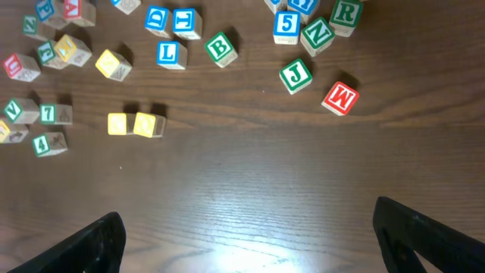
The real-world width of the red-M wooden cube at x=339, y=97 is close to 3.1 centimetres.
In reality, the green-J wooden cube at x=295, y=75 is 3.3 centimetres wide.
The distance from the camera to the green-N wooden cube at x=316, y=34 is 28.9 centimetres.
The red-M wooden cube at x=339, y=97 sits 28.7 centimetres from the camera.
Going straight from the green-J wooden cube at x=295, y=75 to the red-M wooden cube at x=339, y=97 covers 5.7 centimetres.
